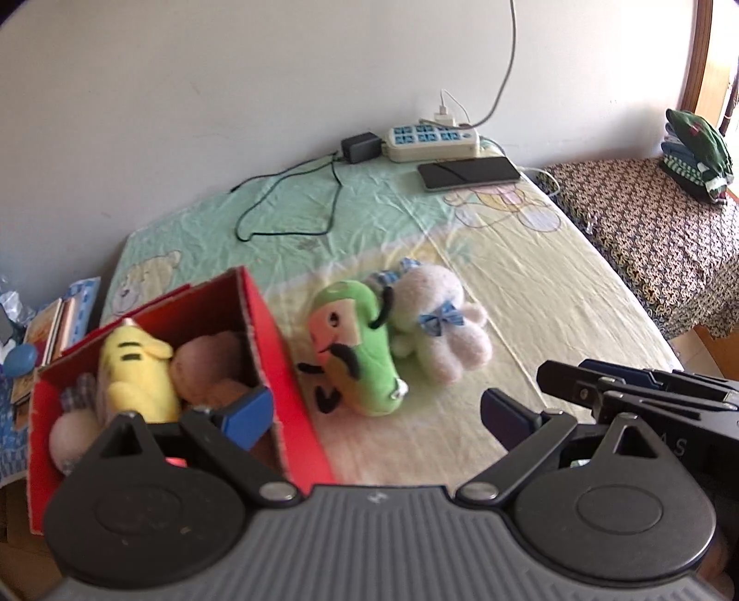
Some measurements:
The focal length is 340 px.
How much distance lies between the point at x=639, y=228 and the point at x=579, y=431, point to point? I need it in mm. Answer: 752 mm.
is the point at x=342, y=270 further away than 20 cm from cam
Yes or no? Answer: Yes.
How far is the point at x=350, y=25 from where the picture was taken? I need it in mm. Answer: 434 mm.
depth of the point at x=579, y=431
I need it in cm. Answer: 8.2 cm.
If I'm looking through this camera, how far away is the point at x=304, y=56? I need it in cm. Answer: 45.7 cm.
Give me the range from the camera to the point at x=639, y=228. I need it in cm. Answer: 58.7 cm.
